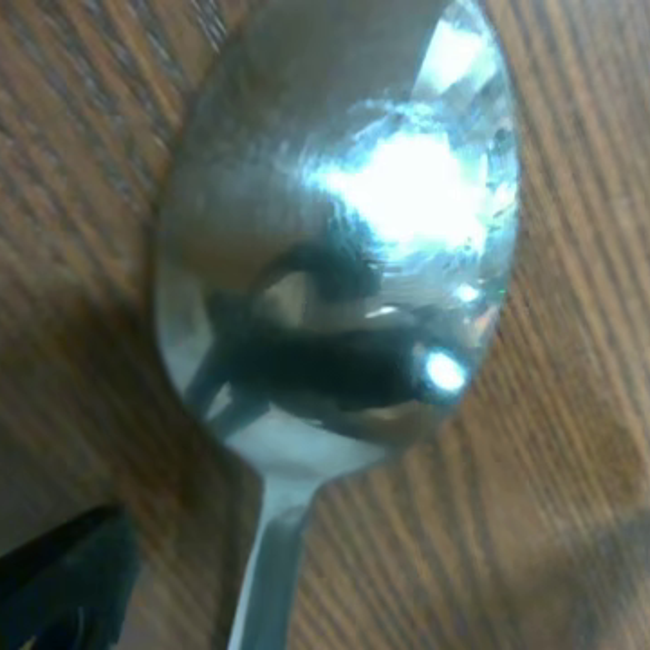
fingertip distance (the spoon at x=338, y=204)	5.5 cm
